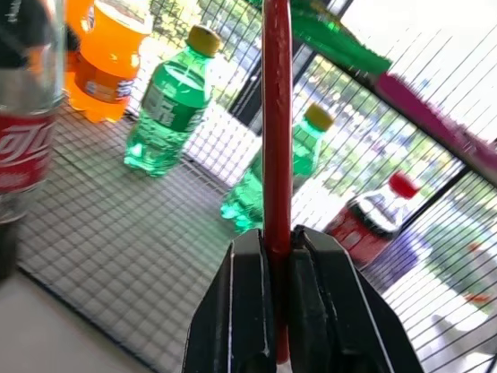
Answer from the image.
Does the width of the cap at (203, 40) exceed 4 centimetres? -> no
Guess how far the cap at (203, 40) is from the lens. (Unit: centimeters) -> 31.1 centimetres
